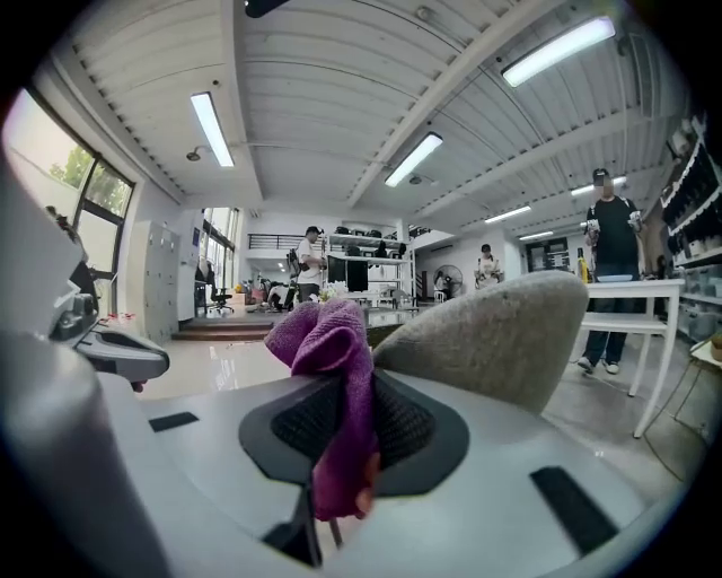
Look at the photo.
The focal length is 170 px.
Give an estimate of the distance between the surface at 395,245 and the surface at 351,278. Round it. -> ~1.77 m
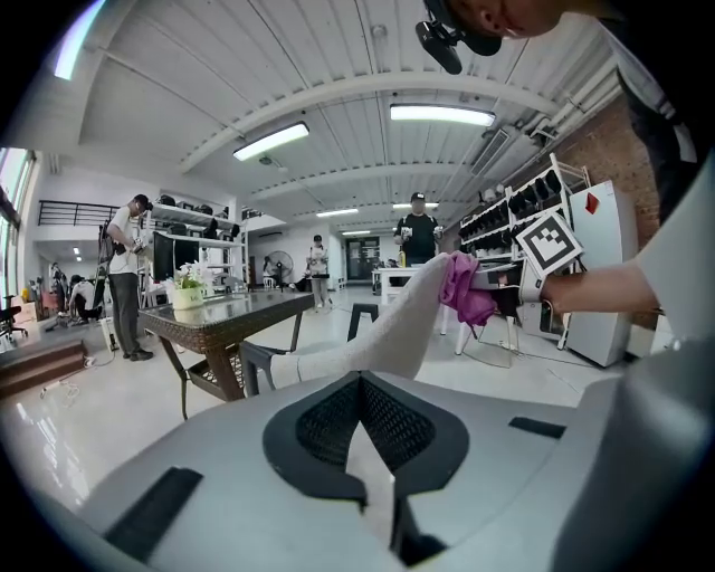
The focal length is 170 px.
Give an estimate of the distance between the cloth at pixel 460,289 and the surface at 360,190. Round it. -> ~4.52 m
